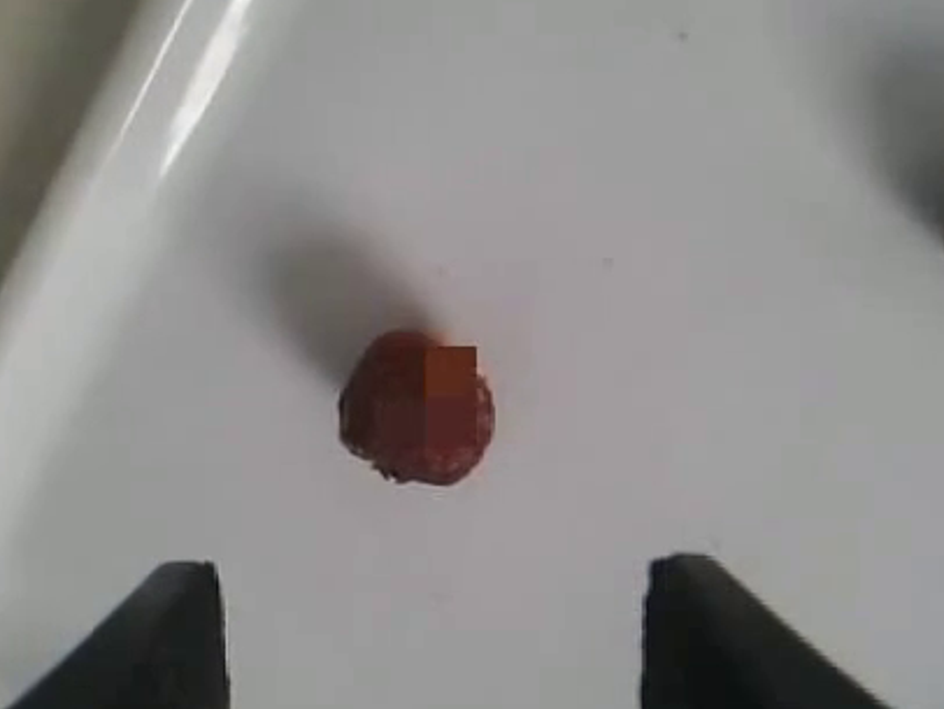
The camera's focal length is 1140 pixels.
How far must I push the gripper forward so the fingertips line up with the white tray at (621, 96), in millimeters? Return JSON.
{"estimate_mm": 75}
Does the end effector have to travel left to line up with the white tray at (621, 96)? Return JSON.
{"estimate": false}
